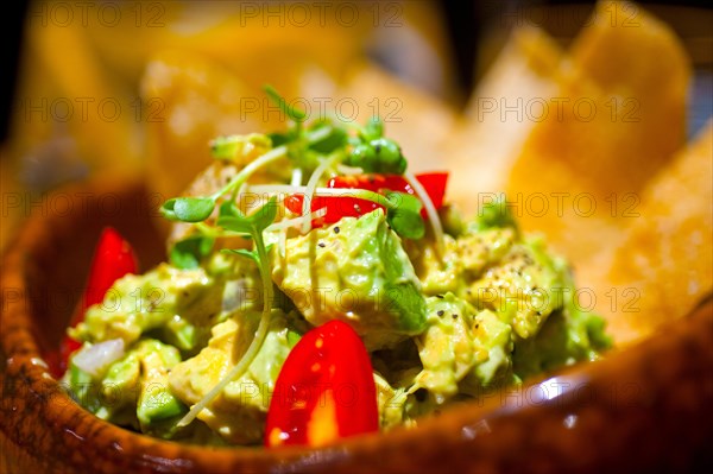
**Along the viewing direction, how far away is the avocado salad?**
Approximately 0.208 m.

**Find the depth of the microgreen at <262, 263>.**
Maybe 0.213 m.

**Depth-wise, the tortilla chip at <661, 250> or the avocado chunk at <156, 308>: which comes first?**
Pretty sure it's the avocado chunk.

**What depth does the camera see the surface at <486, 377> at?**
I'd say 0.208 m.

**So how far is the red tomato wedge at <371, 185> from the tortilla chip at <661, 250>?**
I'd say 0.075 m.

**Distance of the red tomato wedge at <371, 185> from the lens?**
That's 0.234 m.

**As seen in the photo, which lies farther from the camera: the surface at <649, 69> or the surface at <560, 317>?**
The surface at <649, 69> lies farther out.

